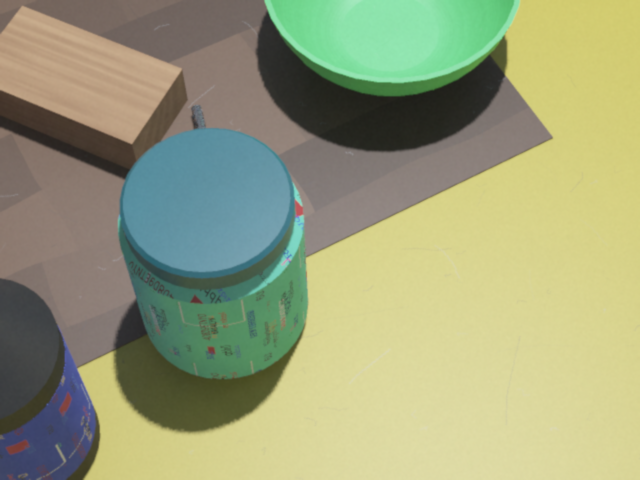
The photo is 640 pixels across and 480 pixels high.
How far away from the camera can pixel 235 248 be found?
0.564 m

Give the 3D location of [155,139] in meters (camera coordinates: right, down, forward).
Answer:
(-0.091, -0.055, 0.716)

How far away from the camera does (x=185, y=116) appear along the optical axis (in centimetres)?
73.2

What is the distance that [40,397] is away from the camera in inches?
21.28

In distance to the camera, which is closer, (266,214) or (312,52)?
(266,214)

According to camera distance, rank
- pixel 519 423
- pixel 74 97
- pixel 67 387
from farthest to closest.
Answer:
1. pixel 74 97
2. pixel 519 423
3. pixel 67 387

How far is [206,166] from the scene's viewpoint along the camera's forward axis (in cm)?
58.6

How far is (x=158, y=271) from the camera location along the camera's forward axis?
0.566 meters

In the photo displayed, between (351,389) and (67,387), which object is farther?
(351,389)

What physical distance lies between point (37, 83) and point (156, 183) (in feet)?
0.534

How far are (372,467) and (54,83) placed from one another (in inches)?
10.69

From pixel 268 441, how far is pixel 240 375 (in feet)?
0.116

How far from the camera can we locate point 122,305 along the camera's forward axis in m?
0.674

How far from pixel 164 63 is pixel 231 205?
0.168 meters

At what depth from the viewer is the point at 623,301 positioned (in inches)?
26.42

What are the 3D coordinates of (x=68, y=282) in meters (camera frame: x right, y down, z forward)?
(-0.132, 0.022, 0.681)

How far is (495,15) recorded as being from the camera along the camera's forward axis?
2.392 feet
